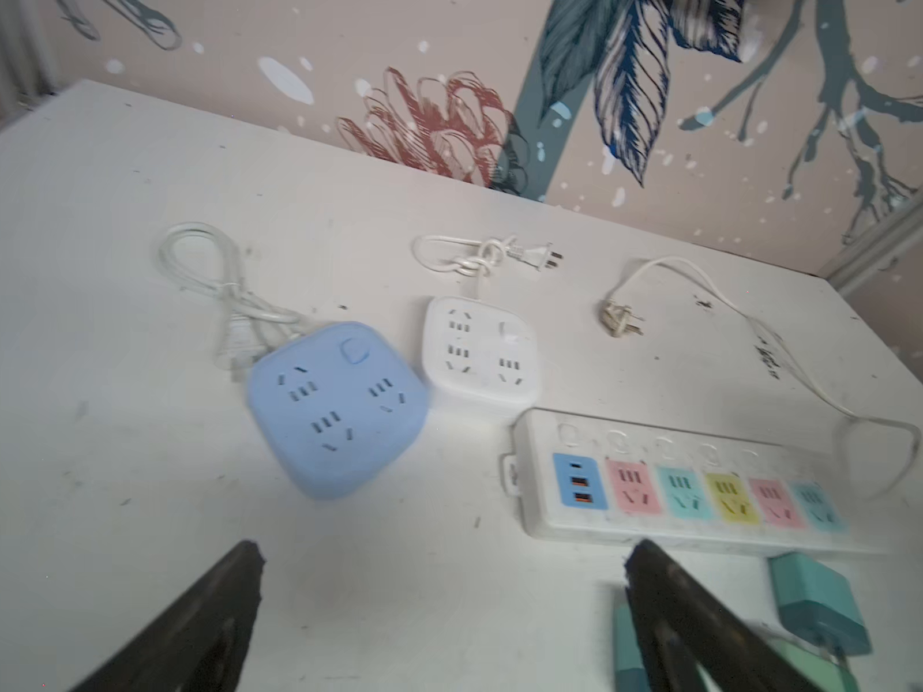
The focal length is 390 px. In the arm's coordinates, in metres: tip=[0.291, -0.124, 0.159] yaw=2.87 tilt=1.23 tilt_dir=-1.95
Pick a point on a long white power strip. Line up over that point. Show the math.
Long white power strip: pixel (611, 481)
Going straight down, the gripper lands at: (354, 647)
Gap right in the image ≈ 0.157 m
Gap up in the image ≈ 0.085 m
Image right, in the arm's axes = (cos(yaw), sin(yaw)) = (cos(2.87), sin(2.87)) = (-0.963, 0.268)
Image up, in the arm's axes = (-sin(yaw), cos(yaw)) = (-0.268, -0.963)
Move = gap right × image right + gap up × image up = 0.157 × (-0.963, 0.268) + 0.085 × (-0.268, -0.963) = (-0.174, -0.040) m
Goal = tip + move = (0.291, -0.124) + (-0.174, -0.040) = (0.117, -0.164) m
Length of the move = √((-0.174)² + (-0.040)²) = 0.179 m
Lined up before moving (within 0.02 m)? 0.179 ≥ 0.02, so no
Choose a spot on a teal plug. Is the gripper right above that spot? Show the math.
Teal plug: pixel (819, 613)
Going straight down, the gripper lands at: (354, 647)
Gap right in the image ≈ 0.295 m
Gap up in the image ≈ 0.020 m
Image right, in the arm's axes = (cos(yaw), sin(yaw)) = (cos(2.87), sin(2.87)) = (-0.963, 0.268)
Image up, in the arm's axes = (-sin(yaw), cos(yaw)) = (-0.268, -0.963)
Move = gap right × image right + gap up × image up = 0.295 × (-0.963, 0.268) + 0.020 × (-0.268, -0.963) = (-0.289, 0.060) m
Goal = tip + move = (0.291, -0.124) + (-0.289, 0.060) = (0.002, -0.064) m
Length of the move = √((-0.289)² + 0.060²) = 0.295 m
Lined up (within 0.02 m)? 0.295 ≥ 0.02, so no
